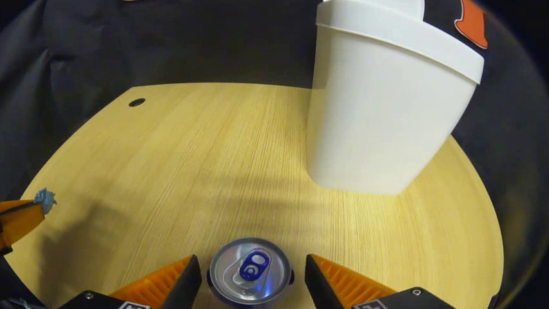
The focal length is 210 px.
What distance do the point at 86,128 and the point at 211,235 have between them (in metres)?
0.50

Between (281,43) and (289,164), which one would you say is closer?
(289,164)

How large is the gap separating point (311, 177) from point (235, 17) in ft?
1.37

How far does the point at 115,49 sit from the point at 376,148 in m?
0.63

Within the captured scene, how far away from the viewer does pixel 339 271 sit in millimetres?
111

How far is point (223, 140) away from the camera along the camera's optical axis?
1.162 ft

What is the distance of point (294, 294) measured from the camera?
171mm

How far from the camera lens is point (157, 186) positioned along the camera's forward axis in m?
0.27

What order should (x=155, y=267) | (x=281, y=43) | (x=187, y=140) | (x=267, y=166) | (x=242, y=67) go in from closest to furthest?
1. (x=155, y=267)
2. (x=267, y=166)
3. (x=187, y=140)
4. (x=281, y=43)
5. (x=242, y=67)

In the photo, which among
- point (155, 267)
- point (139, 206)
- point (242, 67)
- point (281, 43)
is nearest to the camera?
point (155, 267)

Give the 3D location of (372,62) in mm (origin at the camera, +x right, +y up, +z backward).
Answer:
(87, 91, -149)

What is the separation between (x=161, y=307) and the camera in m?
0.06

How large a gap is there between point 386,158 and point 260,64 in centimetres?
41.0

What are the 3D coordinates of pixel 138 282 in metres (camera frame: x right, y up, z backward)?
(-0.079, -0.086, -0.081)

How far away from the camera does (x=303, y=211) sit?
257 mm

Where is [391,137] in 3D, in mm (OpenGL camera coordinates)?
(130, 24, -204)

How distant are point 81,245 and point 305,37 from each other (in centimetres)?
61.8

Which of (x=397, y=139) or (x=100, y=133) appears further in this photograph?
(x=100, y=133)

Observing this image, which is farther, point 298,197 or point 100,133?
point 100,133

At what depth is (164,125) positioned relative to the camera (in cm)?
38.5

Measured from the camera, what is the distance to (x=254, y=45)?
1.445 ft

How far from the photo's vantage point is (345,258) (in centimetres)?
20.8

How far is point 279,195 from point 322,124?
4.68 inches
